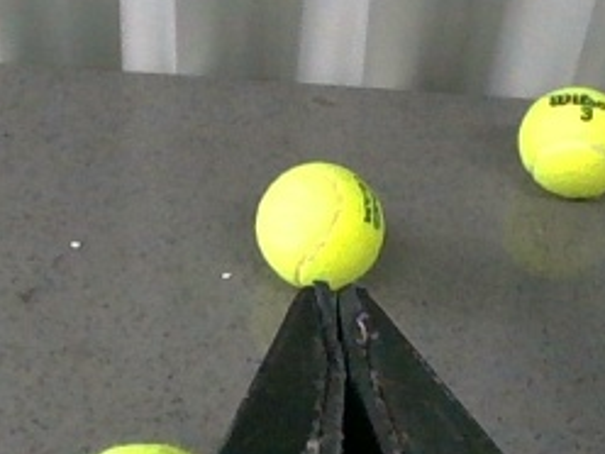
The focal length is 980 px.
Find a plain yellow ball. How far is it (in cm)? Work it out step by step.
Pixel: (579, 130)
Edges: (576, 86), (576, 198)
Apparent size = 198 - 86 = 112 px
Physical size ≈ 6.9 cm
Distance = focal length * physical size / apparent size = 980 * 6.9 / 112 = 60.4 cm
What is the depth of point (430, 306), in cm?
51.9
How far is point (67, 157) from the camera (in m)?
0.626
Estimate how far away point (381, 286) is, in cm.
53.1
